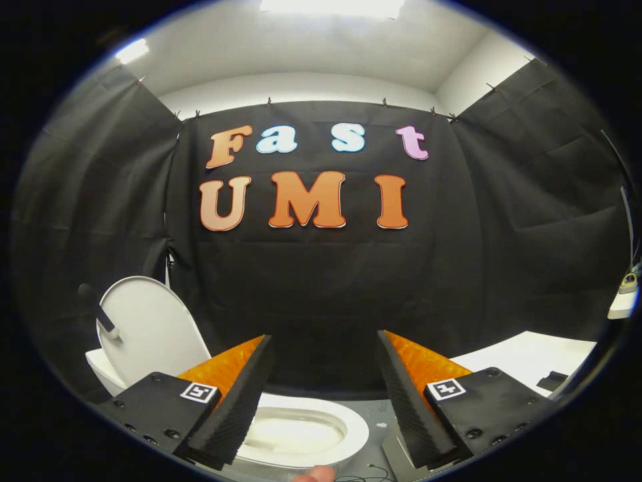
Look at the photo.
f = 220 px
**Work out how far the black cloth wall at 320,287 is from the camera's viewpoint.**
Approximately 100.7 centimeters.

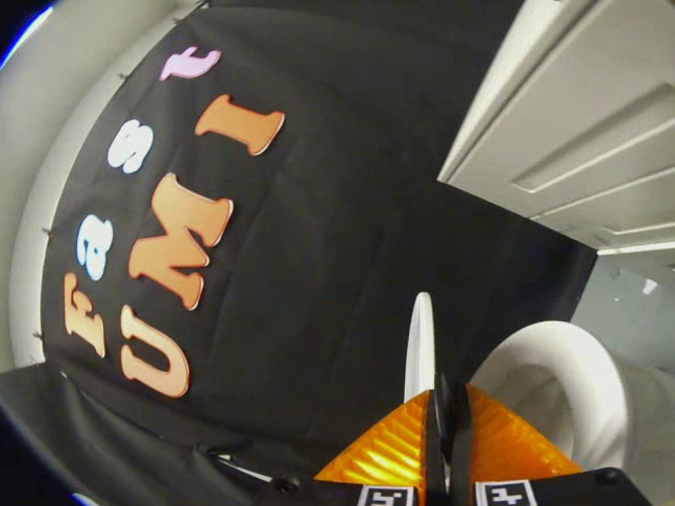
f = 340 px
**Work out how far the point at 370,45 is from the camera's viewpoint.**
Approximately 93.7 centimeters.

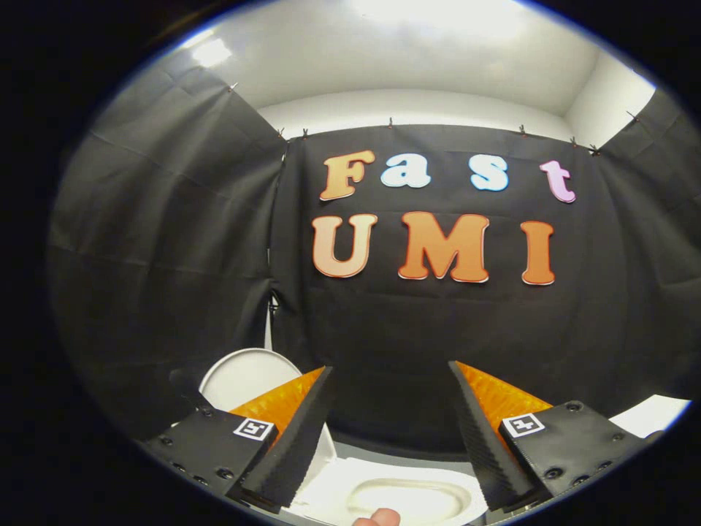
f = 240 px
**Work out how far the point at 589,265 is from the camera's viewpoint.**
Approximately 63.6 centimeters.

